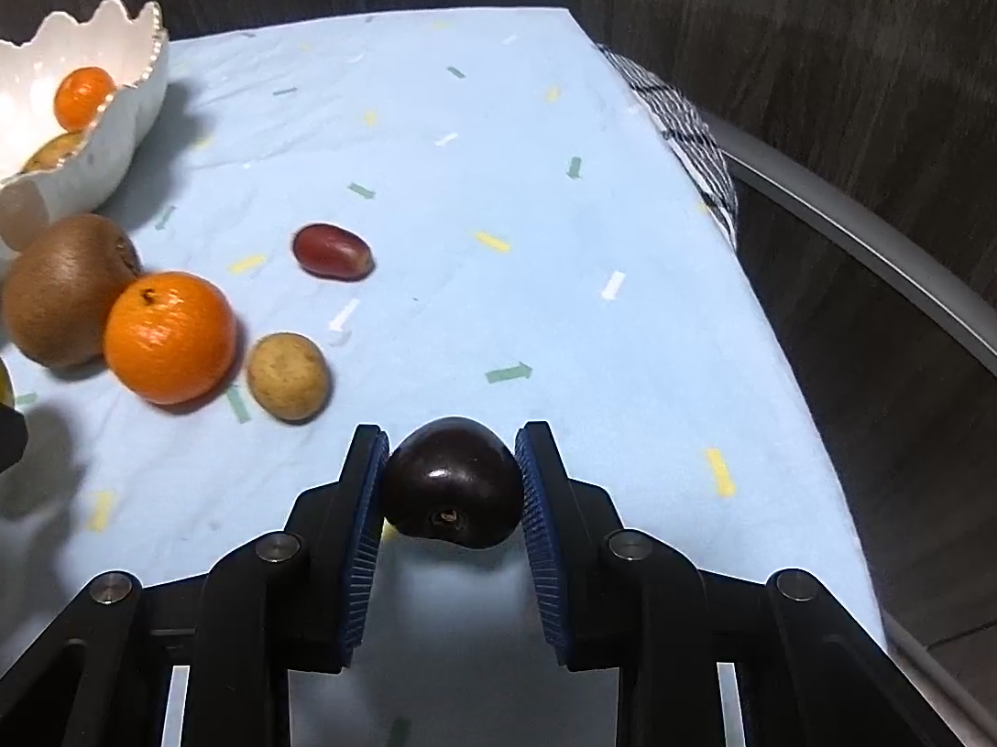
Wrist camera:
Which way along the image's horizontal axis does the dark cherry need to go to meet the kiwi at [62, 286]? Select left or right.
(1) left (2) right
Answer: (1)
Given the red date, is the small tan round fruit at [286, 365] down or up from it in the picture?
(1) down (2) up
Answer: (1)
For grasp planning: is the width of the small tan round fruit at [286, 365] less than 5 cm?
(1) Yes (2) No
Answer: (1)
which way does the dark cherry need to move to get to the small tan round fruit at [286, 365]? left or right?
(1) right (2) left
Answer: (2)
Would moving the red date left or right bring it to the horizontal centre of the image?
(1) left (2) right
Answer: (2)
Looking at the picture, is the dark cherry down or up from the red date? Just say which.
(1) down (2) up
Answer: (1)
would the dark cherry travel farther from the camera or closer to it on its way to the small tan round fruit at [286, 365]?
(1) closer (2) farther
Answer: (2)
